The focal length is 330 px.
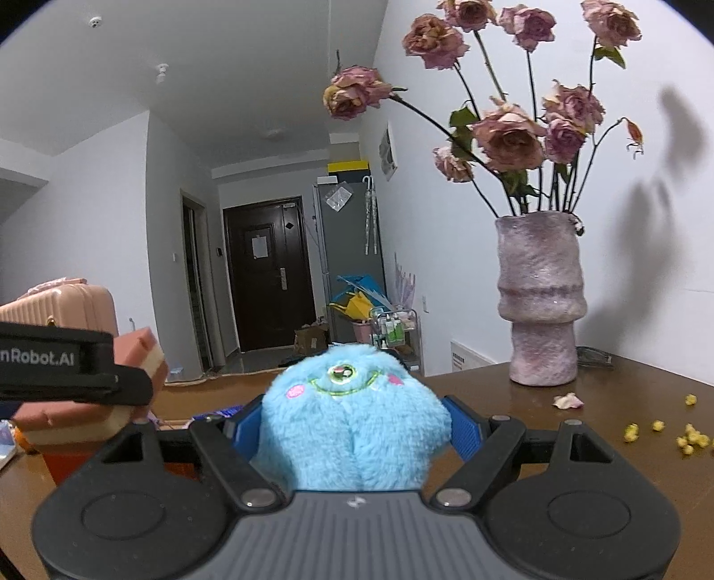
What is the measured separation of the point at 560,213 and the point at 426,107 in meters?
1.212

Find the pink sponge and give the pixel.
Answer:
(134,361)

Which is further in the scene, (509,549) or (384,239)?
(384,239)

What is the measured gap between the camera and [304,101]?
109.74 inches

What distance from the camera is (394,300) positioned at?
2.699 metres

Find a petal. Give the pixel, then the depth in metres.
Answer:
[566,402], 0.336 metres

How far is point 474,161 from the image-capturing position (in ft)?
1.225

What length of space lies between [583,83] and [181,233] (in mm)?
3595

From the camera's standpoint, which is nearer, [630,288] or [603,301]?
[630,288]

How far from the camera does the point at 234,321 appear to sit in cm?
465.6

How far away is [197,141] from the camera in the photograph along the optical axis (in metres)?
3.129

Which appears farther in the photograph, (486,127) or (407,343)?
(407,343)

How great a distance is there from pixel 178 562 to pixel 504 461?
71 mm

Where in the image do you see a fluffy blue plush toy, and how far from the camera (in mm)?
[352,415], 119 mm

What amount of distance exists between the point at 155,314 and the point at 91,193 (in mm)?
1387

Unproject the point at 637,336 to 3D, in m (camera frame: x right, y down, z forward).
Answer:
(0.485, 0.024, 0.424)

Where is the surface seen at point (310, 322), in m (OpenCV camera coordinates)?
(-0.694, 0.005, 4.838)

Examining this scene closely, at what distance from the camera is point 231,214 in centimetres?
447.5

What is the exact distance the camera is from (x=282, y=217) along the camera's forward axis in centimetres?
457.4

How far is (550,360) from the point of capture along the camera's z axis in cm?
40.7
